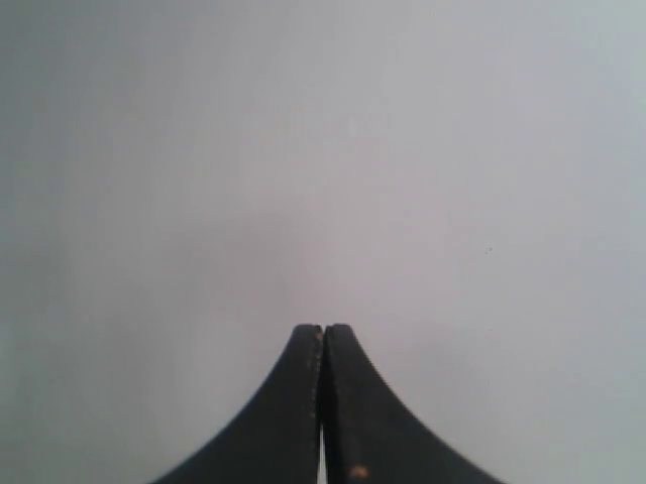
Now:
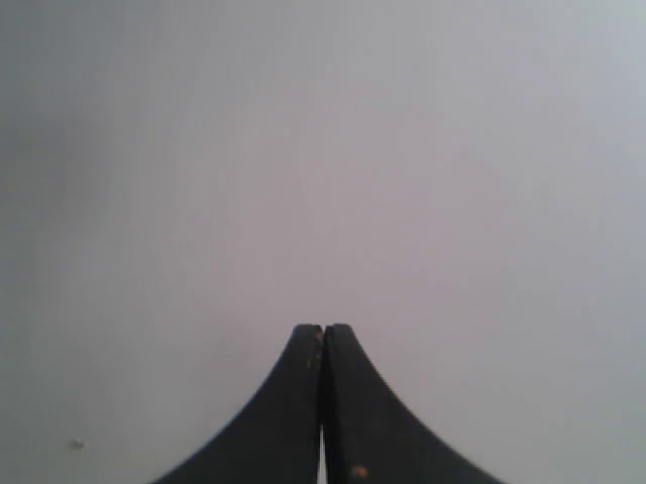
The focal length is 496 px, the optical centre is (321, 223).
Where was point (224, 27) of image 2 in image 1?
[395, 120]
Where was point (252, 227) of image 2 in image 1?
[448, 306]
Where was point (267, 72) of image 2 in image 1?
[442, 153]
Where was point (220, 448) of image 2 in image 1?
on the gripper
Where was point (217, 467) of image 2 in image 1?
on the gripper
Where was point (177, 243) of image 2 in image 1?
[379, 325]
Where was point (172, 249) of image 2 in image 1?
[375, 331]
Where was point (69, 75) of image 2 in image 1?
[273, 187]
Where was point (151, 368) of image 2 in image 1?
hidden
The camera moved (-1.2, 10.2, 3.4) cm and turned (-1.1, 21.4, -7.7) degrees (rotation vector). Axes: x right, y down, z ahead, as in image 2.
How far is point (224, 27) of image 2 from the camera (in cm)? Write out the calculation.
In image 1: (395, 120)
Lens distortion: small
Without the rotation = (395, 120) rotated by (1.1, -21.4, 7.7) degrees = (222, 107)
Parallax in y = 107 − 27 = 80 px
Pixels from centre = 107 − 223 = -116 px
Depth = (focal length × move down − pixels from centre × move ahead) ÷ parallax = (496 × 10.2 − (-116) × 3.4) ÷ 80 = (5059.2 − (-394.4)) ÷ 80 = 5453.6 ÷ 80 = 68.2 cm
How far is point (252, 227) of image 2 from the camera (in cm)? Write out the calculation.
In image 1: (448, 306)
Lens distortion: small
Without the rotation = (448, 306) rotated by (1.1, -21.4, 7.7) degrees = (249, 298)
Parallax in y = 298 − 227 = 71 px
Pixels from centre = 298 − 223 = 75 px
Depth = (focal length × move down − pixels from centre × move ahead) ÷ parallax = (496 × 10.2 − 75 × 3.4) ÷ 71 = (5059.2 − 255) ÷ 71 = 4804.2 ÷ 71 = 67.7 cm
